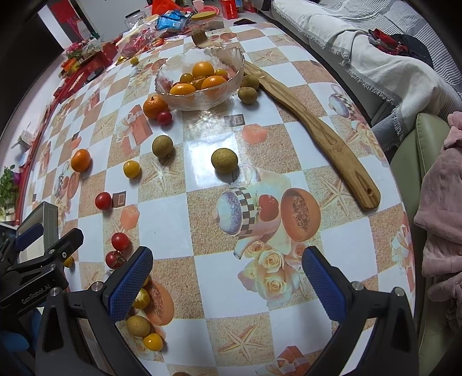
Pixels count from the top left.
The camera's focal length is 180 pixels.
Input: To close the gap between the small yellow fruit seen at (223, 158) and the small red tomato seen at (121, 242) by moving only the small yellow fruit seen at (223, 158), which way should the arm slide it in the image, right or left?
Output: Left
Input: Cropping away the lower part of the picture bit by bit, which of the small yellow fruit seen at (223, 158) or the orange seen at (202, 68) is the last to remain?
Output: The orange
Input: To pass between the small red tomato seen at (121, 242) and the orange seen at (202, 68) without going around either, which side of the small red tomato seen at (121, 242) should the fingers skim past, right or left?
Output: Right
